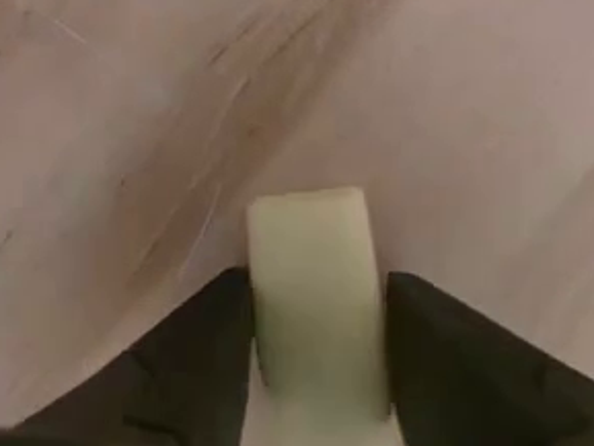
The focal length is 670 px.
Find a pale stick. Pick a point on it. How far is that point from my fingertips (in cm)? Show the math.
Where the fingertips would meet: at (328, 300), depth ≈ 10.9 cm
Pale stick: at (319, 305), depth ≈ 9.7 cm
Ahead = object depth - fingertip depth = 9.7 - 10.9 = -1.2 cm
Right of the fingertips ≈ -0.2 cm
Down from the fingertips ≈ -0.1 cm
Straight-line distance = √(ahead² + right² + down²) = √((-1.2)² + (-0.2)² + (-0.1)²) = 1.2 cm
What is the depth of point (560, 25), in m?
0.100
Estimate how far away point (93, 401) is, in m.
0.063
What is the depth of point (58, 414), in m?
0.061
